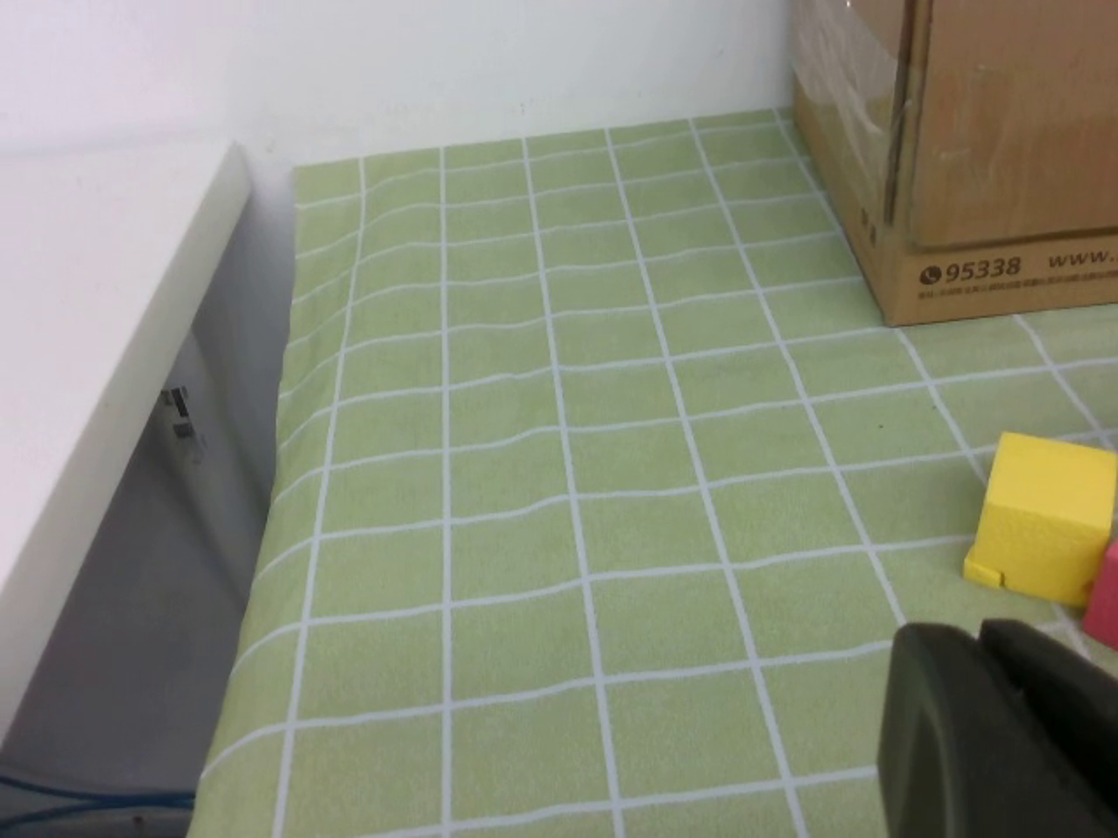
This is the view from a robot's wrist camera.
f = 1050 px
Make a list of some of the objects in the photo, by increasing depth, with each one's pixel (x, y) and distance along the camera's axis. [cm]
- yellow block: [1045, 528], 33.4 cm
- brown cardboard box: [965, 152], 40.8 cm

